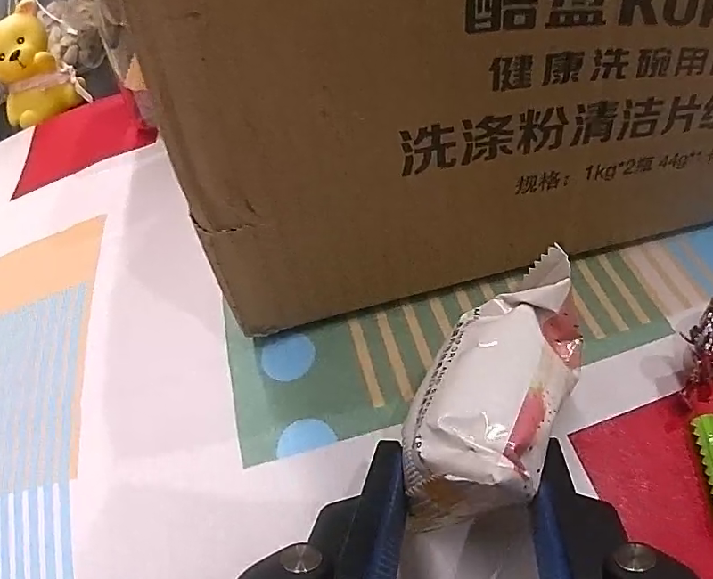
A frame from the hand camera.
**Need to know the nearer one: pixel x=180, y=338 or pixel x=539, y=51.**
pixel x=539, y=51

**Need to know the nearer one: pixel x=365, y=274 or pixel x=33, y=312.**
pixel x=365, y=274

**Need to know the nearer one: pixel x=191, y=293 or pixel x=618, y=500.**
pixel x=618, y=500

**Find the depth of pixel x=454, y=457. In mm, please. Number only.**
92

**I'd like to know the distance between pixel x=365, y=274 and pixel x=33, y=312. In mm, please. Number only.**
148

**Judging from the image, how far is pixel x=539, y=51 from pixel x=180, y=338 in mm? Number only.**
139

